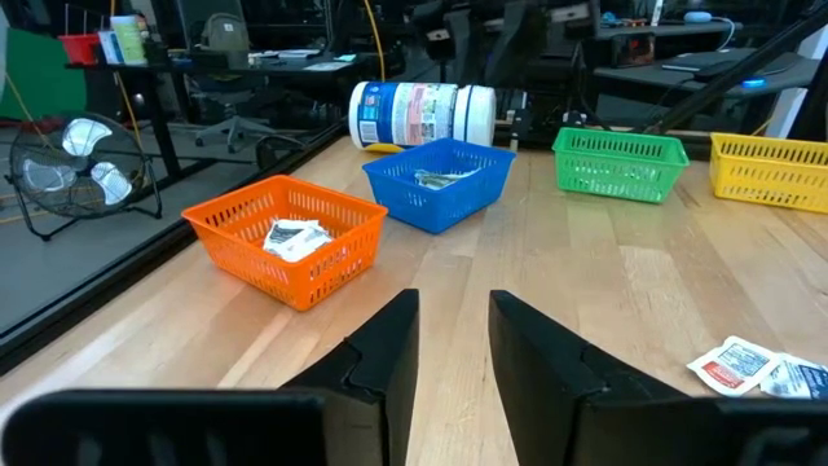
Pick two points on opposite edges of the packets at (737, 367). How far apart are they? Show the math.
Actual size: about 3.5 cm
Opposite edges: (722, 344), (752, 388)
Size in the image = sqrt((752 - 722)^2 + (388 - 344)^2) = 53 px
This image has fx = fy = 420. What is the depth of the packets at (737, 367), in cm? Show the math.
Distance from the camera = focal length * actual size / size in the image = 420 * 3.5 / 53 = 27.7 cm
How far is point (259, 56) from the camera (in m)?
2.379
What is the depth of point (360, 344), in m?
0.074
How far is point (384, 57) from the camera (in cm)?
248.2
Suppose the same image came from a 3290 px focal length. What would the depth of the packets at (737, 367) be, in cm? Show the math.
Distance from the camera = focal length * actual size / size in the image = 3290 * 3.5 / 53 = 217.3 cm
